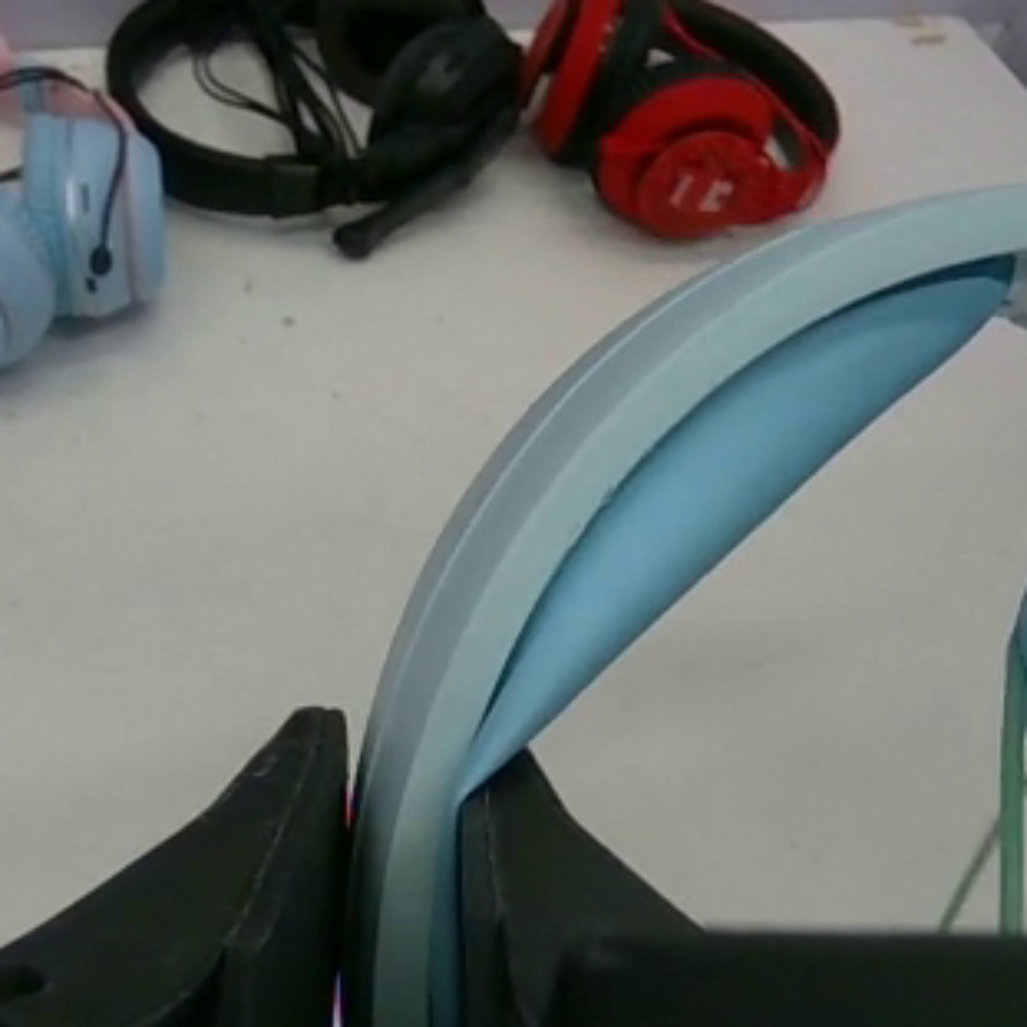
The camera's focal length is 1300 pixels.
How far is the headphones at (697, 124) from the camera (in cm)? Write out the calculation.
Real span ≈ 16.2 cm
Edge pixels: (532, 42), (822, 187)
Span in pixels = √((822 - 532)² + (187 - 42)²) = 324 px
Depth = focal length · real span / span in pixels = 1300 · 16.2 / 324 = 65.0 cm
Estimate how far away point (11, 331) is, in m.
0.49
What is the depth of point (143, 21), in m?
0.62
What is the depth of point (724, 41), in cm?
71.2
